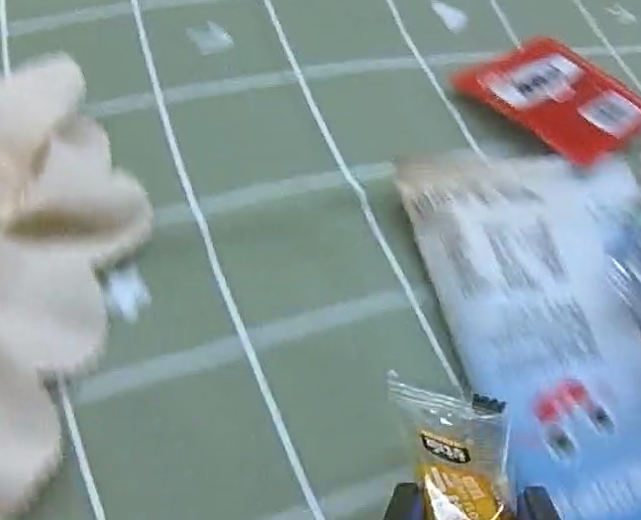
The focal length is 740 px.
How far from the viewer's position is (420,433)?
14.7cm

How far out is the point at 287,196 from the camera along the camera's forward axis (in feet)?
0.733

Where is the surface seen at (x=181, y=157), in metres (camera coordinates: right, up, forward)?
(-0.043, 0.031, 0.225)

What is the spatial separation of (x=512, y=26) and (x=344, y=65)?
8.5cm

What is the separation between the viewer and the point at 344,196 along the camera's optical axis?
22.7 centimetres

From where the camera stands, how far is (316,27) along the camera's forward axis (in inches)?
10.65

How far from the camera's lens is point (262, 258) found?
0.210 meters

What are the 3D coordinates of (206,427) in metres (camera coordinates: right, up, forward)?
(-0.029, -0.040, 0.179)

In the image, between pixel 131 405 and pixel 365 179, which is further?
pixel 365 179

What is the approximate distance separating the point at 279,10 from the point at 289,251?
111mm

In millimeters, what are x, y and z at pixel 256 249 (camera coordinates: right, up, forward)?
(-18, 3, 211)

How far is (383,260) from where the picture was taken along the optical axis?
0.708ft

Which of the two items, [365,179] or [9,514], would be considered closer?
[9,514]

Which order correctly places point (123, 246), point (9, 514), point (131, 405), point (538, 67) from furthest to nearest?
point (538, 67), point (123, 246), point (131, 405), point (9, 514)

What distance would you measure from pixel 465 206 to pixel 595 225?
4.2 centimetres

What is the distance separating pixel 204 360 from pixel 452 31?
0.172 m

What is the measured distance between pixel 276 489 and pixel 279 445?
0.012 metres

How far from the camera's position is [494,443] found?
14.4 cm

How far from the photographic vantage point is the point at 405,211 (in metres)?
0.227

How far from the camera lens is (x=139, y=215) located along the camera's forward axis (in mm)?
206

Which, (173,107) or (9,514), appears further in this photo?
(173,107)

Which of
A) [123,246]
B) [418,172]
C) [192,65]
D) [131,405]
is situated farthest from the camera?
[192,65]

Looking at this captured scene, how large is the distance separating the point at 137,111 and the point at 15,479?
12.3 cm
